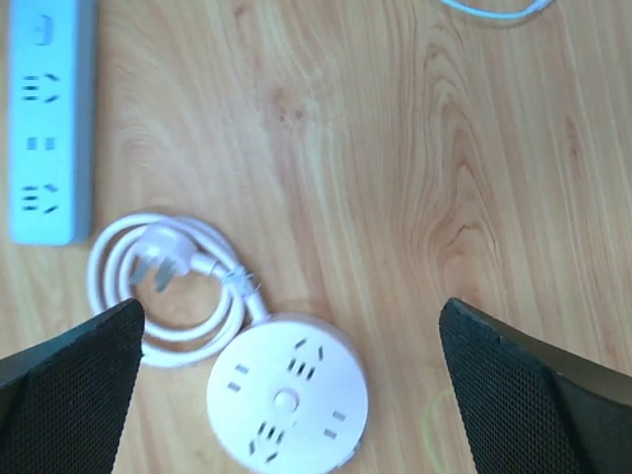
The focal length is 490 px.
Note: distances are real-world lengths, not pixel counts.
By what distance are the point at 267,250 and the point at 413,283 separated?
0.097 metres

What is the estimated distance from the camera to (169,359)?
0.319 metres

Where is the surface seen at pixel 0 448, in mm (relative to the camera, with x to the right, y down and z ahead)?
(-50, 34, 75)

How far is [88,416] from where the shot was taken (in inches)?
4.18

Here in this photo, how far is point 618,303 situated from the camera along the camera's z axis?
0.312m

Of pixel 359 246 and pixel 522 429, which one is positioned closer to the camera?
pixel 522 429

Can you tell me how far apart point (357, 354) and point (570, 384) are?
0.236 m

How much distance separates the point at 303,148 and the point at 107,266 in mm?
152

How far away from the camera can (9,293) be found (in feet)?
1.112

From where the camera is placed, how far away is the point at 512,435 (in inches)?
4.06

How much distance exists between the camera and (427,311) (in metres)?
0.320

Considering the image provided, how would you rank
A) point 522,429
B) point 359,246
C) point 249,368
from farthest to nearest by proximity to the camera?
point 359,246, point 249,368, point 522,429

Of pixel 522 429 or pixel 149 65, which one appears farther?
pixel 149 65

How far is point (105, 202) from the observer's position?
13.05 inches

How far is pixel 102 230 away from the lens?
0.332 m

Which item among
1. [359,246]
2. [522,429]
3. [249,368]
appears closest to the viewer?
[522,429]

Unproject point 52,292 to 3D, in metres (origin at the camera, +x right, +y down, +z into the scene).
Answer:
(-0.186, 0.039, 0.337)

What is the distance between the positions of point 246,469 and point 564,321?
0.231 meters

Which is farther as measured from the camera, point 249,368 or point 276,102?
point 276,102

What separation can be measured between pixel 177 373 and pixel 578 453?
295 mm

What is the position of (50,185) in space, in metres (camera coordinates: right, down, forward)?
(-0.170, -0.033, 0.306)

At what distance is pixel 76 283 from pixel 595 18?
0.377 metres

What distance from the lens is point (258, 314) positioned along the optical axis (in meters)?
0.309
